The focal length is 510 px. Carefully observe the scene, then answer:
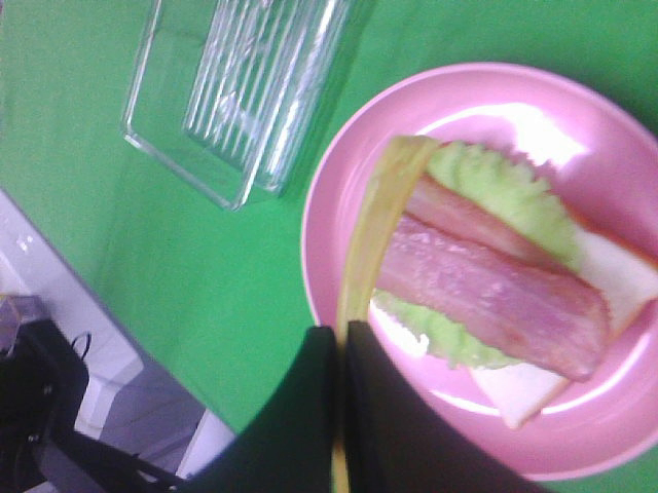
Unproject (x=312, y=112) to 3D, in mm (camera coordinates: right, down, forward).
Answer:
(-12, -79, 348)

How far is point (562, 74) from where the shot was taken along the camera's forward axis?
25.9 centimetres

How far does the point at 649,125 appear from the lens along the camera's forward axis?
0.789 ft

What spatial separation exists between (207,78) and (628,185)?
29.9 cm

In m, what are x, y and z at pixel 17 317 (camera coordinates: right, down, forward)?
(-0.612, 0.176, 1.022)

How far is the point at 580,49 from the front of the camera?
0.833 ft

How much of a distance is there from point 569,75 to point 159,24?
28.6cm

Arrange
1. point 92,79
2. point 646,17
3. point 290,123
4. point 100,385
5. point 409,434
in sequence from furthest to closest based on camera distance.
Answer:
point 100,385 → point 92,79 → point 290,123 → point 646,17 → point 409,434

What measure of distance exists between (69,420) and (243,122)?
352 millimetres

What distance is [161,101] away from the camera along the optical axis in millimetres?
430

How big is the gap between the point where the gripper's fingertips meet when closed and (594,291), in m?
0.154

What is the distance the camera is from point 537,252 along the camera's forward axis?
0.245 m

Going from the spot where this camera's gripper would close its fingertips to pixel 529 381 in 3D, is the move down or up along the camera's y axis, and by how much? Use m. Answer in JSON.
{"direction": "down", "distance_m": 0.037}

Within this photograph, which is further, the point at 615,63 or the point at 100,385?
the point at 100,385

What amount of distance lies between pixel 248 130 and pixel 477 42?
174 millimetres

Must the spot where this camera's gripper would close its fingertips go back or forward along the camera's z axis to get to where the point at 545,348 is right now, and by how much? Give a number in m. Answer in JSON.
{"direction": "forward", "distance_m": 0.116}

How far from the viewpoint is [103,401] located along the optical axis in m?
0.996

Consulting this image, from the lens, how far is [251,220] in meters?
0.391

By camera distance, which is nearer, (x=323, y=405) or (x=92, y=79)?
(x=323, y=405)

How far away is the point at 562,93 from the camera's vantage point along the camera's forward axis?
23.9 cm

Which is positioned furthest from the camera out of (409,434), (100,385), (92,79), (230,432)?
(100,385)

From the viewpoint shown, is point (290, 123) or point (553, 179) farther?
point (290, 123)

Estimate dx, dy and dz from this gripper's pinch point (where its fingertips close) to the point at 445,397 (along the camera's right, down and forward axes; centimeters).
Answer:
(6.3, 5.9, 18.4)

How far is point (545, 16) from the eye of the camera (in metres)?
0.262

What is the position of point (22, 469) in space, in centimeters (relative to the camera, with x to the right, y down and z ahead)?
(-30.5, 24.0, 51.4)

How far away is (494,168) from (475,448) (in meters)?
0.205

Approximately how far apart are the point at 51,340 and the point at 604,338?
1.679 feet
